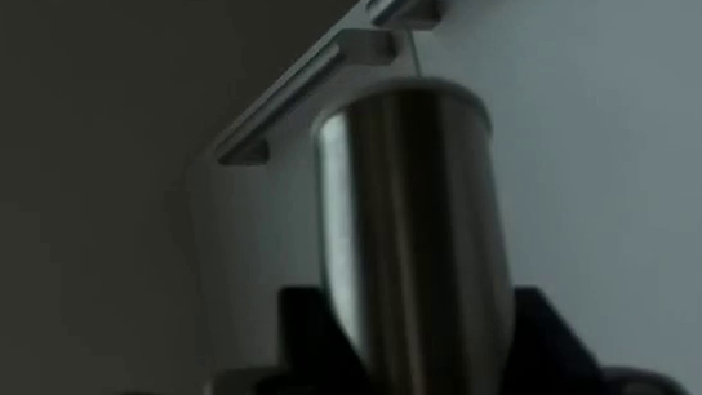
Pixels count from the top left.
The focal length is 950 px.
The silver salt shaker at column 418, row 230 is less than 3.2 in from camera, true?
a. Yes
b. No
b.

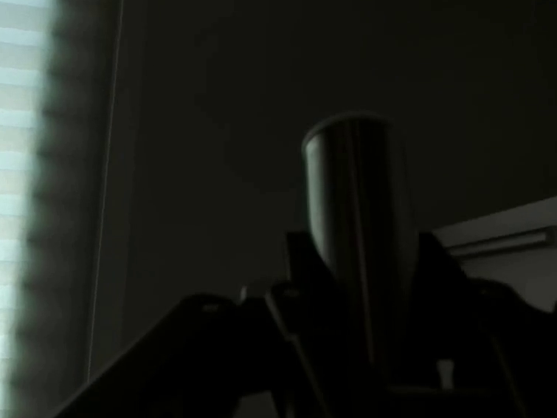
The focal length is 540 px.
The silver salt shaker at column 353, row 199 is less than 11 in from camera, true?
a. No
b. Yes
b.

